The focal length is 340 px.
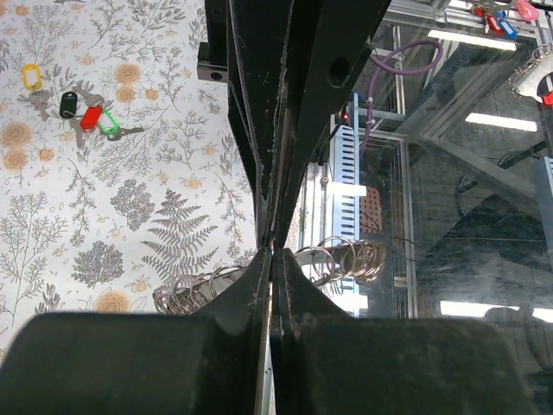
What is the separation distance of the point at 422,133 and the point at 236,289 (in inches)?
21.91

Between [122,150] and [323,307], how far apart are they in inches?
18.81

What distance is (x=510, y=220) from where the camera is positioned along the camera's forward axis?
530mm

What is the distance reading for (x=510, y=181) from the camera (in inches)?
21.88

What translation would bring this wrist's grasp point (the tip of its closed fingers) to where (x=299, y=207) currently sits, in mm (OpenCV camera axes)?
(34, -25, 341)

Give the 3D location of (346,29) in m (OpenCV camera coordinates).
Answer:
(0.021, -0.055, 0.101)

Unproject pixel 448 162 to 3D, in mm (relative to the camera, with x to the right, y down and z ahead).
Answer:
(280, -81, 551)

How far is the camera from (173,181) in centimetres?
47.6

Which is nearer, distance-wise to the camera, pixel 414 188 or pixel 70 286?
pixel 70 286

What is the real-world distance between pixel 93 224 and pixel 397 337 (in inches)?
19.00

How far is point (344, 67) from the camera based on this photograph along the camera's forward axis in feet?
0.369

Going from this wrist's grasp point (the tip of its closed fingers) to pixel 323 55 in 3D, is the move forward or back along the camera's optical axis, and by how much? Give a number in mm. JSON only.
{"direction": "back", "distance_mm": 44}

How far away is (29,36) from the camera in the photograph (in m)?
0.527

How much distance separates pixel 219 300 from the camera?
0.282 ft

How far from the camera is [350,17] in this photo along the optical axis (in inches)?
3.87

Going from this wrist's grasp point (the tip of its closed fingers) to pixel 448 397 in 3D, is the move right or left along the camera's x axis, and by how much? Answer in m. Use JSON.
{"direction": "right", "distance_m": 0.019}

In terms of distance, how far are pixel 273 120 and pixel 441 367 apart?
10.6 cm

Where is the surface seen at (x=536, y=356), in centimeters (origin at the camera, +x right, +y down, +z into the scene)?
(35.6, 20.0, 45.9)

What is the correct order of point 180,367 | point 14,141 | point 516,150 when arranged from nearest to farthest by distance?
1. point 180,367
2. point 14,141
3. point 516,150

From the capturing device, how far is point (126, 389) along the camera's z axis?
0.029 metres

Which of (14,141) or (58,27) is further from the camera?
(58,27)

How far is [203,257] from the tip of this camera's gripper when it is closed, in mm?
315

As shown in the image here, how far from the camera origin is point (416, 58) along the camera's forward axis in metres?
0.624

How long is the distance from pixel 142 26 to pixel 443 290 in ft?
2.090

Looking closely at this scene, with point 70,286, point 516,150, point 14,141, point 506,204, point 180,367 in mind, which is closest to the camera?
point 180,367

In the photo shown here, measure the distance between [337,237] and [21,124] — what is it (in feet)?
1.575

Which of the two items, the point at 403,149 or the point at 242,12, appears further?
the point at 403,149
